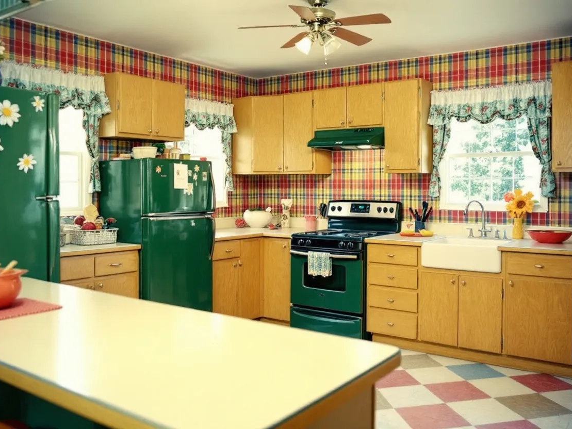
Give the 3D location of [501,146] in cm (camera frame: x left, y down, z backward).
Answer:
(-183, -58, -477)

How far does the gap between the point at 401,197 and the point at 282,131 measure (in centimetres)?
132

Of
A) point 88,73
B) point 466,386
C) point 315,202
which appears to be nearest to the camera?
point 466,386

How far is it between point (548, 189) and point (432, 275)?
1.16 m

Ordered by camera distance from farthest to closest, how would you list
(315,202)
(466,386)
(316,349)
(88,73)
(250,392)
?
(315,202) → (88,73) → (466,386) → (316,349) → (250,392)

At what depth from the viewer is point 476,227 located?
4779 mm

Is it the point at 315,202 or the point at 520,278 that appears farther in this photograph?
the point at 315,202

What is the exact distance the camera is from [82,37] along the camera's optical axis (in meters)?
4.42

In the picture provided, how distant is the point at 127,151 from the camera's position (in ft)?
15.7

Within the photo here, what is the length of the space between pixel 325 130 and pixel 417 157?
93 cm

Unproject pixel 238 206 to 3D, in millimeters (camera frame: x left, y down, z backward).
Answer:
(509, -85, -5932)

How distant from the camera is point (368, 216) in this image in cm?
524

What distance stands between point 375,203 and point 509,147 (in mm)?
1255

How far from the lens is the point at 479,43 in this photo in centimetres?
461

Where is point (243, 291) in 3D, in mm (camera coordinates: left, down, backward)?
(390, 698, -5100)

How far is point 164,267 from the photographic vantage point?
427 centimetres

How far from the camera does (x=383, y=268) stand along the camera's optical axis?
454 centimetres

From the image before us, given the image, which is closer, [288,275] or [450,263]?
[450,263]

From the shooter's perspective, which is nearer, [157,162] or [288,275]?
[157,162]

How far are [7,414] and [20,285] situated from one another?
446 millimetres

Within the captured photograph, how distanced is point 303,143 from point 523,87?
1.99 metres

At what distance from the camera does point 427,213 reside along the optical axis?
196 inches

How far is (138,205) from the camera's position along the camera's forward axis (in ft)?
13.7
